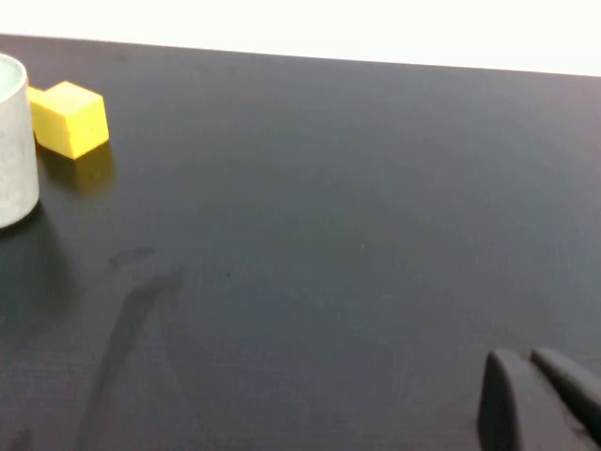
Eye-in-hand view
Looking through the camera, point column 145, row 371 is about 284 mm away.
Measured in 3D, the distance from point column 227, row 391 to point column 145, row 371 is 43 mm.
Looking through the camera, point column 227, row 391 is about 280 mm away.
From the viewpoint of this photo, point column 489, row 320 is 329 mm away.
